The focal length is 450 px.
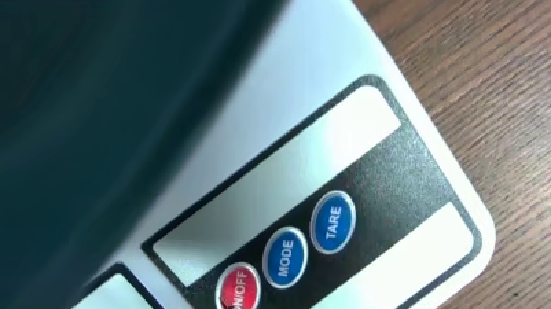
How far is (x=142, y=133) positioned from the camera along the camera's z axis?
0.346 ft

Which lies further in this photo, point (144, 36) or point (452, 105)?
point (452, 105)

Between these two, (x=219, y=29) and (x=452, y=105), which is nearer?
(x=219, y=29)

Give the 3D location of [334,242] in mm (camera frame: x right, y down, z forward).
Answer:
(14, 22, 111)

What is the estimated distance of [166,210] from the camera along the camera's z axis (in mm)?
103

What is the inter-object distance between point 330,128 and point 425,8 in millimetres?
51

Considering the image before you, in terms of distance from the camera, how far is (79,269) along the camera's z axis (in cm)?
10.2

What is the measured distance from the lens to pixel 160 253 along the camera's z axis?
103 millimetres

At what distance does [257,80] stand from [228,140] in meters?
0.016

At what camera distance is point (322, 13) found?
4.21 inches

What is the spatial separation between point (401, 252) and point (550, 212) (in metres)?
0.055

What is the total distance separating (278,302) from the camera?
11.0 cm

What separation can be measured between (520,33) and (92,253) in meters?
0.132

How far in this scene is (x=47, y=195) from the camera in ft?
0.339

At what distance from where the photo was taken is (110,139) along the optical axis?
10.6cm

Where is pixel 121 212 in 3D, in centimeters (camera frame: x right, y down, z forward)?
(-3.7, 1.4, 10.3)

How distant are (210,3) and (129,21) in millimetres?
20

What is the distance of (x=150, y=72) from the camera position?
0.107 metres

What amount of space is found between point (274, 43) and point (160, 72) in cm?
2.8

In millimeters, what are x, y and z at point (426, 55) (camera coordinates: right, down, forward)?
(43, -28, 132)

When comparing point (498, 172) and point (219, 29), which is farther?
point (498, 172)
